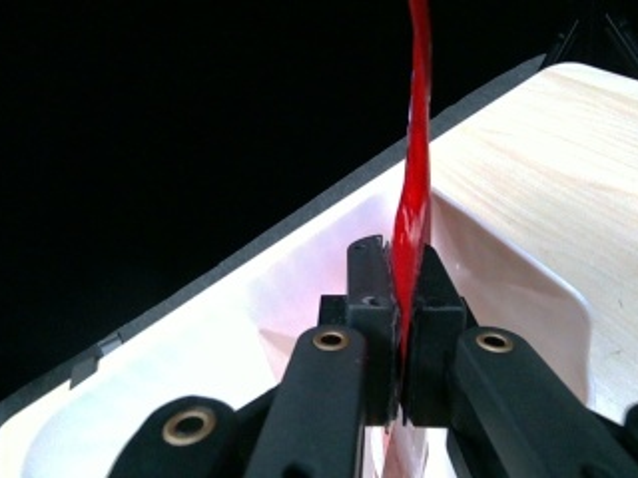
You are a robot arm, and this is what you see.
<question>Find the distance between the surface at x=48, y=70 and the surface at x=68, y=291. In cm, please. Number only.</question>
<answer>50.1</answer>
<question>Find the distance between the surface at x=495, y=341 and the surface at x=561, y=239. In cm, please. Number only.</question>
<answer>24.4</answer>
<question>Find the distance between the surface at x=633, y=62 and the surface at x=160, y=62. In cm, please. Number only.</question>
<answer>108.9</answer>
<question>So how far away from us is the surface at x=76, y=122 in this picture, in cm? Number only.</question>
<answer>83.1</answer>
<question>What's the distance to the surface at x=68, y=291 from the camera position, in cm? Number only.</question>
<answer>102.9</answer>
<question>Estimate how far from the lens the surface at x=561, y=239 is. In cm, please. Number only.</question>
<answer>27.5</answer>
